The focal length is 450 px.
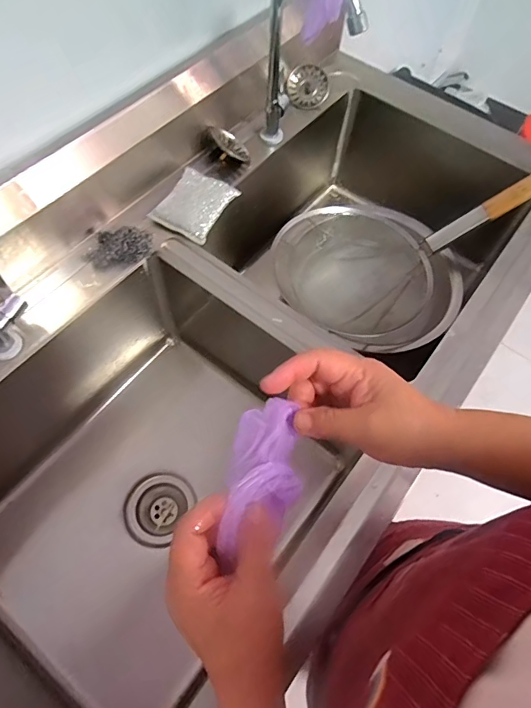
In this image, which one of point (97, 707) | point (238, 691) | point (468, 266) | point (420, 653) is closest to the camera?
point (420, 653)

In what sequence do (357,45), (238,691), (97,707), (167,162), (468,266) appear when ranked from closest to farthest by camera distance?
1. (238,691)
2. (97,707)
3. (167,162)
4. (468,266)
5. (357,45)

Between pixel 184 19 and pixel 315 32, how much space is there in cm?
25.7

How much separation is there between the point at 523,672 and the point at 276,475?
0.529 ft

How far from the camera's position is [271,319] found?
62.5cm

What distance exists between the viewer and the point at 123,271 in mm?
654

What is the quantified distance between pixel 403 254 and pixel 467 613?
31.50 inches

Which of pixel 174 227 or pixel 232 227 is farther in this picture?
pixel 232 227

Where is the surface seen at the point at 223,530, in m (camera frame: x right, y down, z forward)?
(-0.026, 0.112, 0.288)

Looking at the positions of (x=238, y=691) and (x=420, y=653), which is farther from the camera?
(x=238, y=691)

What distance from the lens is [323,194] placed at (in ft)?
3.679

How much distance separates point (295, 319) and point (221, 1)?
1.667ft

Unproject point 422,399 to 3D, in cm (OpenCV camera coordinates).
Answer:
(10.8, 3.1, 30.9)

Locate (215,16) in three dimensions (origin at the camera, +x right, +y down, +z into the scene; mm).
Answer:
(-77, -526, 705)

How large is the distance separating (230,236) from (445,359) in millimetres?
433

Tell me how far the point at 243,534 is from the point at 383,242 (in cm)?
75.9

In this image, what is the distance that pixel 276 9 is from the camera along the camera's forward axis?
62.1 centimetres

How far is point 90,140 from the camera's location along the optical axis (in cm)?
75.4

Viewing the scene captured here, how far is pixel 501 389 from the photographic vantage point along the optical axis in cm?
153.8

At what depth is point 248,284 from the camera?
656 mm

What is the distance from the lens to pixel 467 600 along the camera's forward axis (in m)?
0.225

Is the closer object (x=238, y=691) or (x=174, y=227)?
(x=238, y=691)

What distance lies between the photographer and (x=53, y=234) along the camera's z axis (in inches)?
25.46
